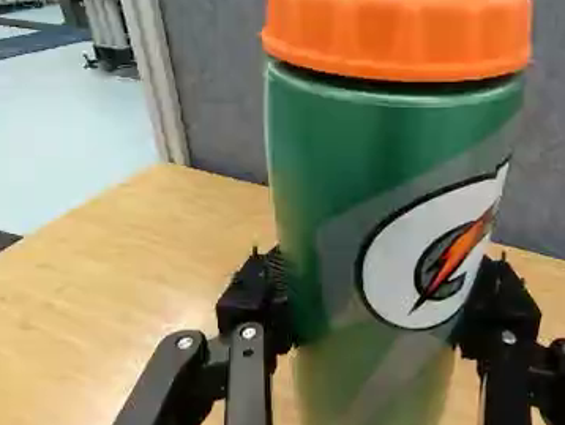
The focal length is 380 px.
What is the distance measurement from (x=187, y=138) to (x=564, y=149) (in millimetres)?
523

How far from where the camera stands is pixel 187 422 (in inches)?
5.07

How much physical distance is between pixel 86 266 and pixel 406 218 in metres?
0.448

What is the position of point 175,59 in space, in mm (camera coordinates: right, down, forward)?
(-142, -211, 548)

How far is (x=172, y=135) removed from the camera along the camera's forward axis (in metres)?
0.610

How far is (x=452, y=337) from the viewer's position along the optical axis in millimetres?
122

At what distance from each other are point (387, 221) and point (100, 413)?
0.327 meters

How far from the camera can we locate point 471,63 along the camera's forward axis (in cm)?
6.9

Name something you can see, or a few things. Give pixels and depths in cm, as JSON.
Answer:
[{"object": "wooden table", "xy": [62, 332], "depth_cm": 40.3}, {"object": "green bottle", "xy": [389, 191], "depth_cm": 8.6}]

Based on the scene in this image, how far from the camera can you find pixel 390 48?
6.9cm

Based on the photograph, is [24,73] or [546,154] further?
[24,73]

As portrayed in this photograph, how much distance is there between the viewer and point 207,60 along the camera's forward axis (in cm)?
52.3

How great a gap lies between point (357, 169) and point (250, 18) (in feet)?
1.442

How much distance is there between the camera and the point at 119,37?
300.7 centimetres

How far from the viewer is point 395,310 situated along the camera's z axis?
105mm

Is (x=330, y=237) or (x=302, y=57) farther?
(x=330, y=237)

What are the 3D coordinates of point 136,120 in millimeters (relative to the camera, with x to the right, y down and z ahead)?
(-853, -564, 2503)

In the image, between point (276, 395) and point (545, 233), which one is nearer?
point (276, 395)
